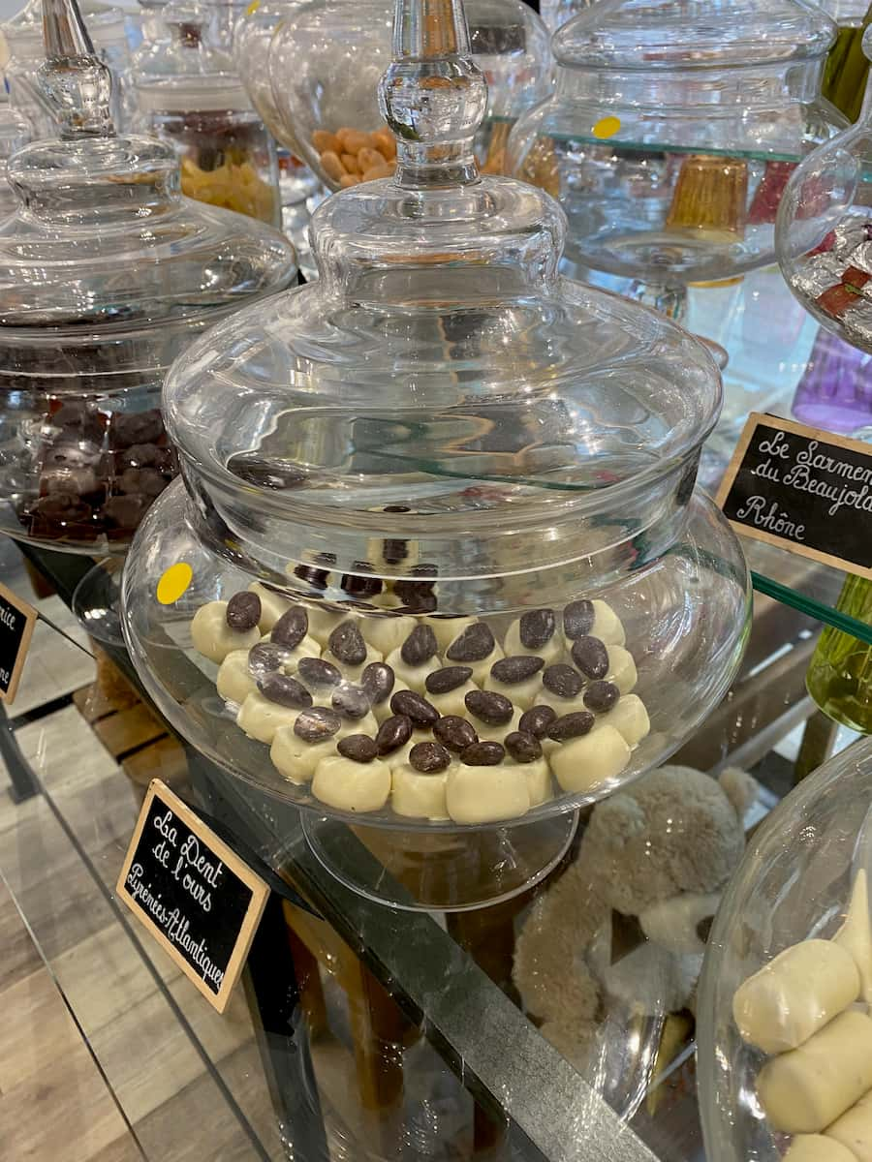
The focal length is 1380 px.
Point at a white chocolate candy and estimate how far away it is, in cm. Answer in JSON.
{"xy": [795, 994], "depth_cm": 41.1}
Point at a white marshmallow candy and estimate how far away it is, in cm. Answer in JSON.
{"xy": [486, 792], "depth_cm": 43.7}
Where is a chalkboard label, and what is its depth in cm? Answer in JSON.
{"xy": [192, 893], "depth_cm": 50.1}
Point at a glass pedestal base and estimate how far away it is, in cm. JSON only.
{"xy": [440, 860], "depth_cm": 55.3}
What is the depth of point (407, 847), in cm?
55.4
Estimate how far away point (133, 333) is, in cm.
57.1
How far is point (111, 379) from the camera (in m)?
0.581
